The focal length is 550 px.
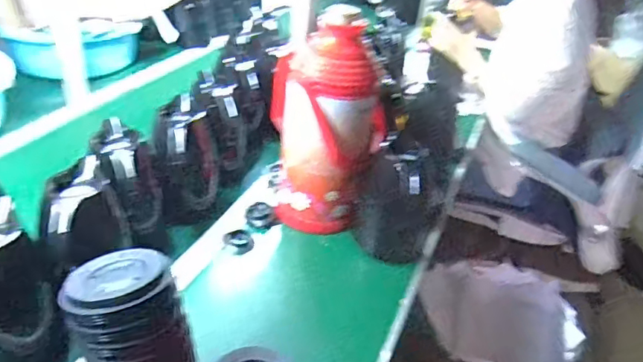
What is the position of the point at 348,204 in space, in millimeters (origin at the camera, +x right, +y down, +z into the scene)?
(49, 42, 983)

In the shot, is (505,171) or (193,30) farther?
(193,30)

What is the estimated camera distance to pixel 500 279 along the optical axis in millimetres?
1456

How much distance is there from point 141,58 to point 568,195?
1256mm

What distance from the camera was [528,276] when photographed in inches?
55.68

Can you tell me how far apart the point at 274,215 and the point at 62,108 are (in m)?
0.74

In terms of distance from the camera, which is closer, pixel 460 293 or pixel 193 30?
pixel 460 293

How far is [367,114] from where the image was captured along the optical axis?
921 mm

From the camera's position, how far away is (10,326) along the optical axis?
2.204 feet

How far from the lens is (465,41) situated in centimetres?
155.1

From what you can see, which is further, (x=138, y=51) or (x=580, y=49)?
(x=138, y=51)

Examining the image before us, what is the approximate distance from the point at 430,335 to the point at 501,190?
0.49m

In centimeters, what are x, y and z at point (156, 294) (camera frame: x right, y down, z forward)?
(-19.5, 13.5, 64.9)

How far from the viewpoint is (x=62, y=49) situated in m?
1.32

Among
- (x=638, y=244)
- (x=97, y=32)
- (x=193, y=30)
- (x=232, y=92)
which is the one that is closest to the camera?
(x=232, y=92)

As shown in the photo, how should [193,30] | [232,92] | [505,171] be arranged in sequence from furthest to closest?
[193,30] > [505,171] > [232,92]

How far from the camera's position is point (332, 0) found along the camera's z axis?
8.573ft

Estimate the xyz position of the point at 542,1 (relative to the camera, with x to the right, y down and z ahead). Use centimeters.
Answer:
(60.3, -49.1, 148.8)

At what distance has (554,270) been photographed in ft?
6.11

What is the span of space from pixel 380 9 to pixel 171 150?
5.264 ft

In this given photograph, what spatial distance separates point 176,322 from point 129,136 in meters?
0.37

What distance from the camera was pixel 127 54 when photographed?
159.8 centimetres

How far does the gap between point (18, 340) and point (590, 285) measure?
1.73m
